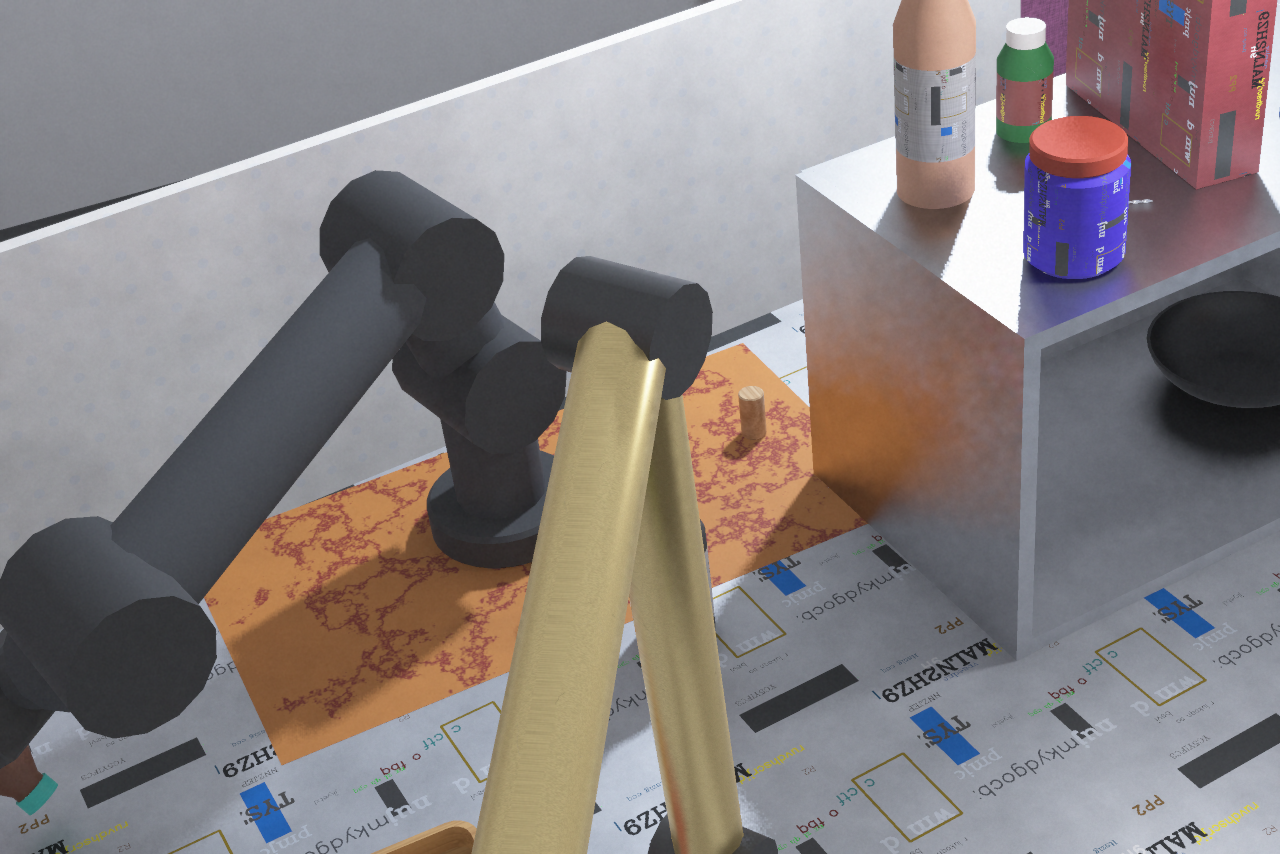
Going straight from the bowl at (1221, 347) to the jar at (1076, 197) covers 0.51 meters.
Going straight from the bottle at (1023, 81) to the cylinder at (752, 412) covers 0.40 meters.
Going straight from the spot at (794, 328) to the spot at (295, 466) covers 0.69 meters.
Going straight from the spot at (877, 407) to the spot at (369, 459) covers 0.80 meters.
